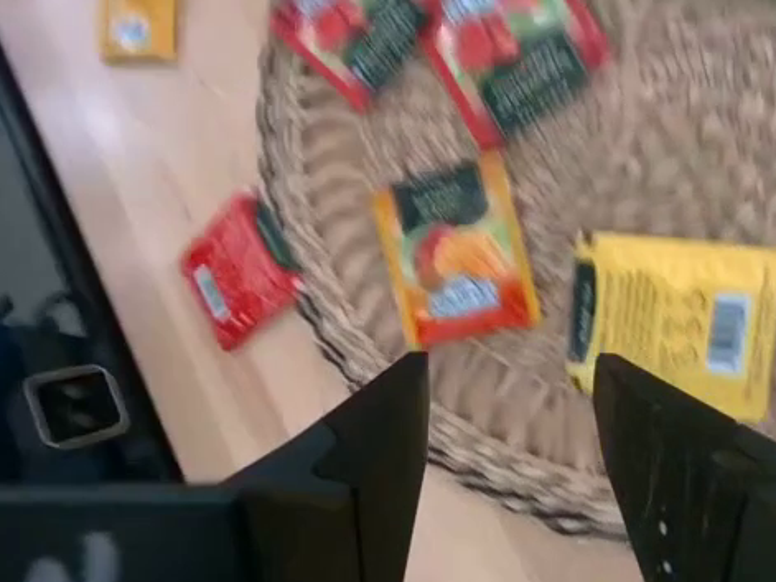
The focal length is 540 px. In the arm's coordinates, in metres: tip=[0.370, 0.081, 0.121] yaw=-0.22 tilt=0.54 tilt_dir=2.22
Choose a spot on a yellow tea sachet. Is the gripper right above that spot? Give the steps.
Yellow tea sachet: pixel (677, 297)
Spot straight below the gripper: (611, 334)
Offset right in the image ≈ 0.024 m
Offset up in the image ≈ 0.015 m
Image right, in the arm's axes = (cos(yaw), sin(yaw)) = (cos(-0.22), sin(-0.22)) = (0.976, -0.218)
Image up, in the arm's axes = (-sin(yaw), cos(yaw)) = (0.218, 0.976)
Move = offset right * image right + offset up * image up = 0.024 * (0.976, -0.218) + 0.015 * (0.218, 0.976) = (0.027, 0.009) m
Goal = tip + move = (0.370, 0.081) + (0.027, 0.009) = (0.397, 0.090) m
Distance to move = sqrt(0.027^2 + 0.009^2) = 0.028 m
Lined up (within 0.02 m)? 0.028 >= 0.02, so no
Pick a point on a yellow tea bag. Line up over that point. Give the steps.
Yellow tea bag: pixel (135, 32)
Spot straight below the gripper: (611, 334)
Offset right in the image ≈ -0.278 m
Offset up in the image ≈ 0.167 m
Image right, in the arm's axes = (cos(yaw), sin(yaw)) = (cos(-0.22), sin(-0.22)) = (0.976, -0.218)
Image up, in the arm's axes = (-sin(yaw), cos(yaw)) = (0.218, 0.976)
Move = offset right * image right + offset up * image up = -0.278 * (0.976, -0.218) + 0.167 * (0.218, 0.976) = (-0.235, 0.224) m
Goal = tip + move = (0.370, 0.081) + (-0.235, 0.224) = (0.135, 0.305) m
Distance to move = sqrt((-0.235)^2 + 0.224^2) = 0.325 m
Already lined up (within 0.02 m)? 0.325 >= 0.02, so no
